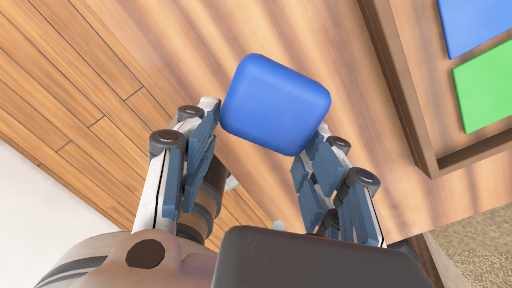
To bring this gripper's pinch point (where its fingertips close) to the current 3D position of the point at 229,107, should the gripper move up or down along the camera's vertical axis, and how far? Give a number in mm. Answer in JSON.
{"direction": "up", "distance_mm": 25}

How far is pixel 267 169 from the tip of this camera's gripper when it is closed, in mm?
172

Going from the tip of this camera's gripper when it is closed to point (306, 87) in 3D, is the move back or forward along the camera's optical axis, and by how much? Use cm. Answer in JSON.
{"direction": "back", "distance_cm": 2.9}

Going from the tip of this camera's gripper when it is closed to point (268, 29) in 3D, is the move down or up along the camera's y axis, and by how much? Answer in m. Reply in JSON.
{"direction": "up", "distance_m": 0.125}

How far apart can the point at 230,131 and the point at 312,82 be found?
55 mm

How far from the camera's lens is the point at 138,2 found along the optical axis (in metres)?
0.222

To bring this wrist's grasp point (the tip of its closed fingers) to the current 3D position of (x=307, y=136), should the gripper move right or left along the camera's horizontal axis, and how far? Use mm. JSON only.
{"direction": "right", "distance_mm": 30}

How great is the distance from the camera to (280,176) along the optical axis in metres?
0.324

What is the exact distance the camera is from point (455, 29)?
8.31 inches

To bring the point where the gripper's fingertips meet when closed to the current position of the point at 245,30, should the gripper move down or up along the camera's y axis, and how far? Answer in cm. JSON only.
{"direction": "up", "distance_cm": 12.4}

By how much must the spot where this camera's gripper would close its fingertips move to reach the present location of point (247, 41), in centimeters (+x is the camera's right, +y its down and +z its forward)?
(-1.1, -11.5, 8.8)

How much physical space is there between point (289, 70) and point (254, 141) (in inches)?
1.82

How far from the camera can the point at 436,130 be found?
27.0 cm

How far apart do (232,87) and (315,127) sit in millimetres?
54

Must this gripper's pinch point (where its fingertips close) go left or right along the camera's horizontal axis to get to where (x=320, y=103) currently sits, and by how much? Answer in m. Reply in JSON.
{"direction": "right", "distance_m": 0.034}

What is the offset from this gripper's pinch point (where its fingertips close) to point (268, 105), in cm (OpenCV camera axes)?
(0.5, -2.6, -2.6)

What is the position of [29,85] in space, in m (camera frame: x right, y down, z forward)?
(-1.097, -0.283, 1.066)

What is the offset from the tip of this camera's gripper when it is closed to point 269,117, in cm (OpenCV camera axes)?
(0.6, -2.0, -2.3)

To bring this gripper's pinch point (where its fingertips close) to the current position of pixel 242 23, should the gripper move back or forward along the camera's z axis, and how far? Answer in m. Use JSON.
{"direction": "forward", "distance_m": 0.080}

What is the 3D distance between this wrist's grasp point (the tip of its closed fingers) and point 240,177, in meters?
0.183
